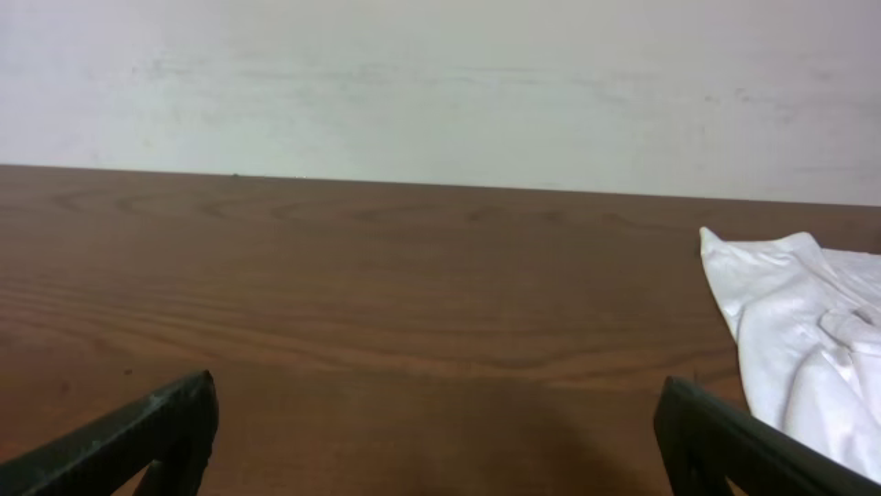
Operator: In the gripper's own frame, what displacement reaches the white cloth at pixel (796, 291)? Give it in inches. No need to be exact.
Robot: right by 12 inches, down by 5 inches, forward by 11 inches
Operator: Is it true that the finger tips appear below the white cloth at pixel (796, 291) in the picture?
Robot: yes
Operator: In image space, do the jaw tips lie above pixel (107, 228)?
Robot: no
